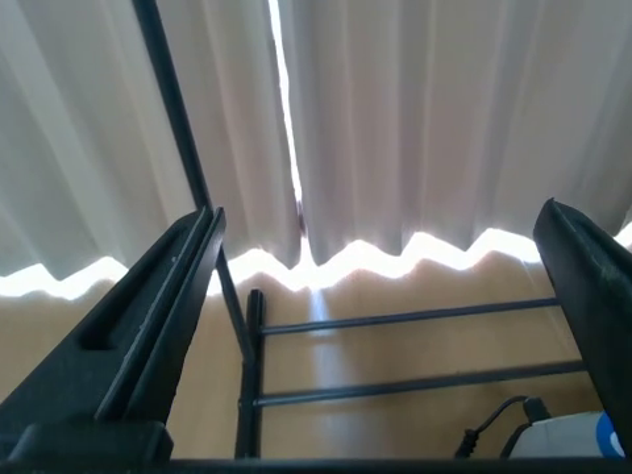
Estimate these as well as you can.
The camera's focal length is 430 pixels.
In camera coordinates, the surface at column 181, row 191 has a depth of 93.2 cm.
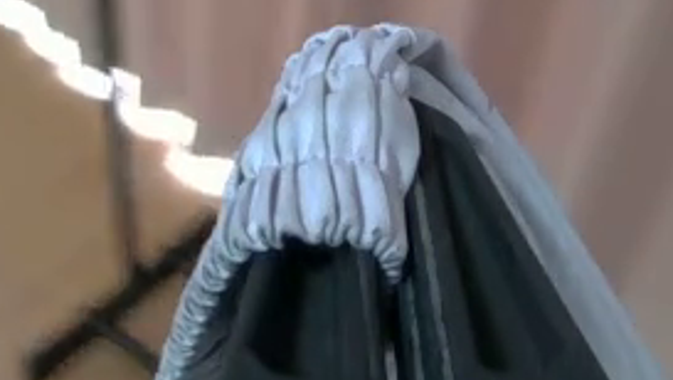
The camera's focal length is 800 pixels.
In camera coordinates, the surface at column 72, row 38 has a depth of 134.1 cm.
